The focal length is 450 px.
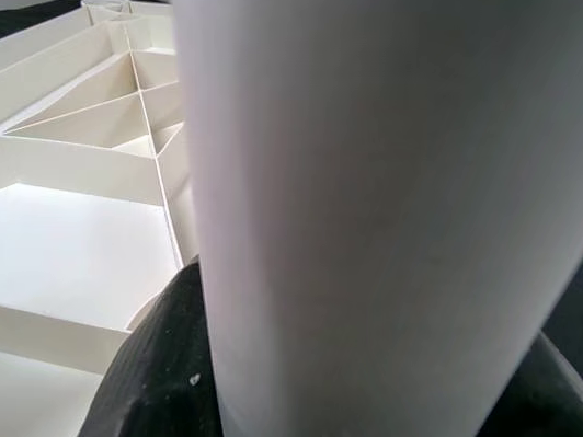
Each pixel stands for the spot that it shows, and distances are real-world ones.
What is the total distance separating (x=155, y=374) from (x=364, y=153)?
0.039m

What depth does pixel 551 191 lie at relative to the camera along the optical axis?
0.152 feet

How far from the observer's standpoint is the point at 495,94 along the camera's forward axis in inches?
1.55

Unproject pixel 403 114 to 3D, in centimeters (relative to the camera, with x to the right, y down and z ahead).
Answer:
(1.0, -1.0, 4.0)

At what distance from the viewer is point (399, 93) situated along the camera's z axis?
1.56 inches

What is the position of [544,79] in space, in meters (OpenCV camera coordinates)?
(0.022, -0.012, 0.039)

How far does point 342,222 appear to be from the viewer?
4.7 cm

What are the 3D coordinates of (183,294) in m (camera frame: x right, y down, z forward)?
(-0.017, 0.012, 0.069)

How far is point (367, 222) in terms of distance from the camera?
0.046m

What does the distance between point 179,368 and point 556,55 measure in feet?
0.180

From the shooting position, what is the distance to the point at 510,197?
45 mm

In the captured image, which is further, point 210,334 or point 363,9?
point 210,334

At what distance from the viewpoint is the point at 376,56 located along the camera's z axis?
0.039 meters

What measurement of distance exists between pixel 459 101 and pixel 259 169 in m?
0.021

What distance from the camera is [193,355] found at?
6.1 cm

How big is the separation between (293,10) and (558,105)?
0.026 meters

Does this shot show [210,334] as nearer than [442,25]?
No

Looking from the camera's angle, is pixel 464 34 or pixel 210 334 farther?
pixel 210 334

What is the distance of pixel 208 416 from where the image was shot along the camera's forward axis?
0.201ft
